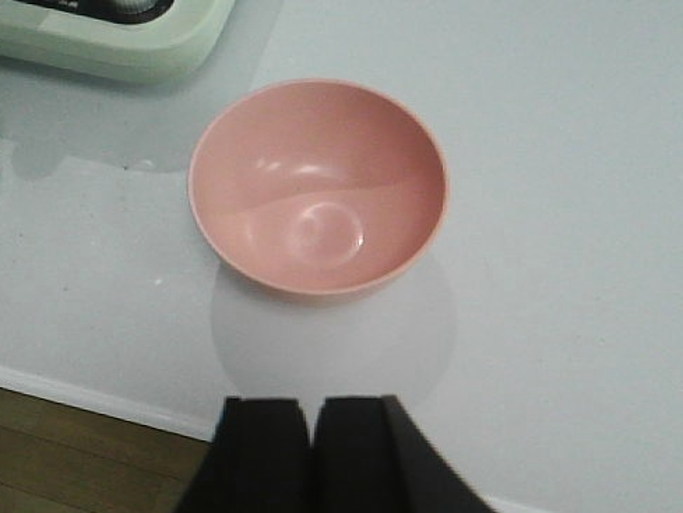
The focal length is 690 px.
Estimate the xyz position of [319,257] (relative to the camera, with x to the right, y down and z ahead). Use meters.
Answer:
(-0.013, 0.001, 0.398)

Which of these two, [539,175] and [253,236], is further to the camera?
[539,175]

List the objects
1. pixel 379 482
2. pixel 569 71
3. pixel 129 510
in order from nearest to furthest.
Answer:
pixel 379 482 < pixel 569 71 < pixel 129 510

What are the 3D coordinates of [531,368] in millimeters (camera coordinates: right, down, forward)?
(101, 60, 375)

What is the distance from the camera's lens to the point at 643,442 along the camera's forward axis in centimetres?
36.0

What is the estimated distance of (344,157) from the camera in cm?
42.4

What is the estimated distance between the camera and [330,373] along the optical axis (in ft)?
1.200

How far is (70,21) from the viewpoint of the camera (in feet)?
1.301

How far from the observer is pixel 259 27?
488 millimetres

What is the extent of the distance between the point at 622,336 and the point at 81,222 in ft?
1.028

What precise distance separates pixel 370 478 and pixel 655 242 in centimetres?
37.8

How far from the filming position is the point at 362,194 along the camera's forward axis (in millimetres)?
413

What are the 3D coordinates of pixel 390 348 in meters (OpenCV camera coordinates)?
(0.026, 0.050, 0.375)

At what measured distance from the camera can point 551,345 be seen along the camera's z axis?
0.382 m

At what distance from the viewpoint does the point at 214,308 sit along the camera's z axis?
1.248ft

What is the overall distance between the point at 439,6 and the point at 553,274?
0.733 feet

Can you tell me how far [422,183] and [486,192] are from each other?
0.059 meters

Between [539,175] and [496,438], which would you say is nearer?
[496,438]

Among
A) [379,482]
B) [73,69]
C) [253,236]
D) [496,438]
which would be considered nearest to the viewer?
[379,482]

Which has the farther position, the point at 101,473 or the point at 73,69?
the point at 101,473

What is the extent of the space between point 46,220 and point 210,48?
0.145 meters

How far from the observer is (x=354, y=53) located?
48.1 centimetres

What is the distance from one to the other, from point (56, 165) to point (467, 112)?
0.265 metres
